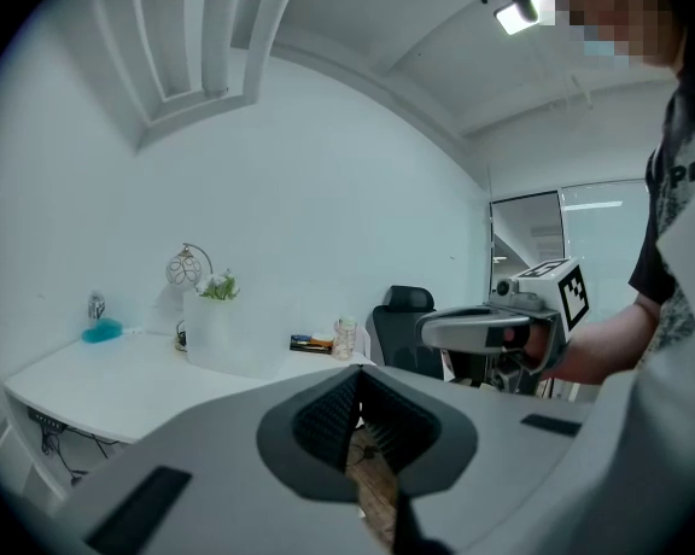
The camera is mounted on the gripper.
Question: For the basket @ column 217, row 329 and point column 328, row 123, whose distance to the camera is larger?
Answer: point column 328, row 123

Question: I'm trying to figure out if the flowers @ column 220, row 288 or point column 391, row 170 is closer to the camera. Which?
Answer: the flowers @ column 220, row 288

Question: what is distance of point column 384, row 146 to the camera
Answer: around 112.7 cm

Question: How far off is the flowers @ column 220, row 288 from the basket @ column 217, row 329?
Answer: around 15.0 cm

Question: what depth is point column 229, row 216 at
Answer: around 73.0 cm

